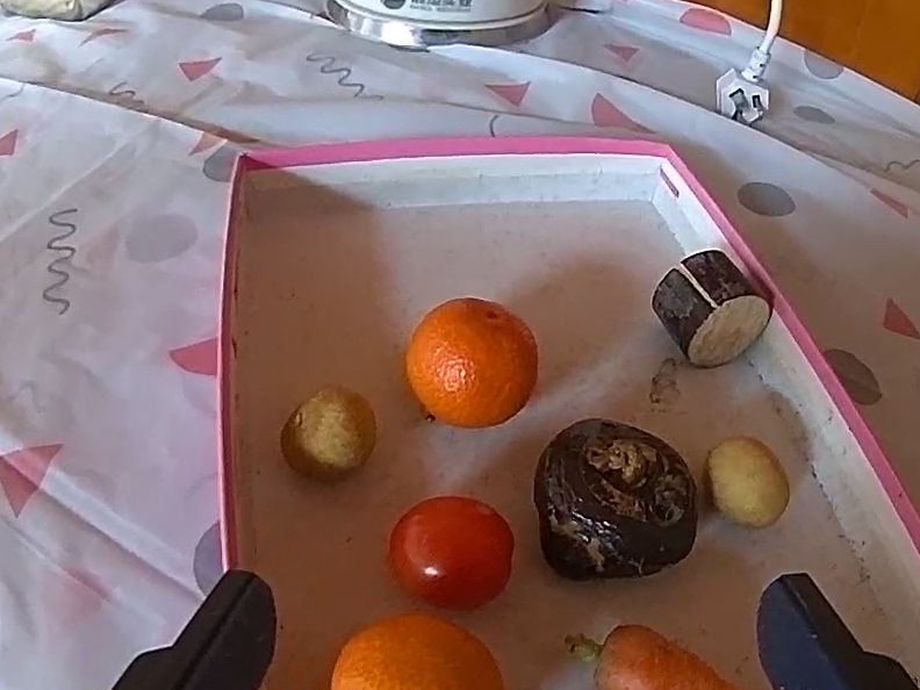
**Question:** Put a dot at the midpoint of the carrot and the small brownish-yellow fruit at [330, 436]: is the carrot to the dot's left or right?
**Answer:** right

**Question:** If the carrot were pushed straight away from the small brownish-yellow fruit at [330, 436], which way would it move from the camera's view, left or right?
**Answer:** right

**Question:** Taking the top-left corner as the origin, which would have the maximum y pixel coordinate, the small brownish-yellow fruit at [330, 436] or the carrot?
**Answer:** the carrot

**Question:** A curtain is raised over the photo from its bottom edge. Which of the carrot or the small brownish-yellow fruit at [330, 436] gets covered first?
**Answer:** the carrot

